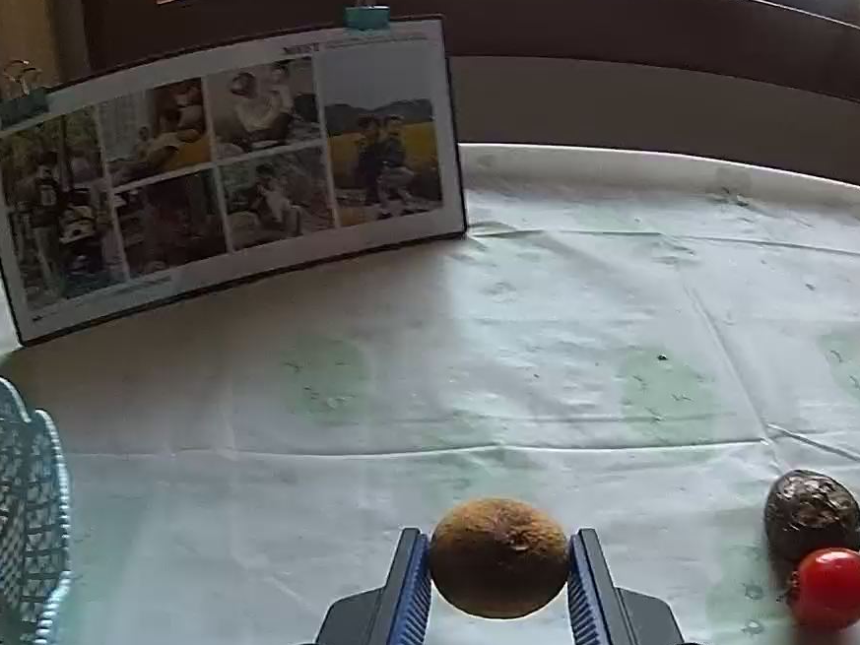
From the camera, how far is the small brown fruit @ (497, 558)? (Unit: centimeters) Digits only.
10.9
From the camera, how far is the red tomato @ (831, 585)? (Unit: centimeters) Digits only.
16.3
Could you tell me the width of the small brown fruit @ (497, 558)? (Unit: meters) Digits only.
0.026
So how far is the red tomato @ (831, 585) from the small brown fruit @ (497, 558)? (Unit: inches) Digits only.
4.8
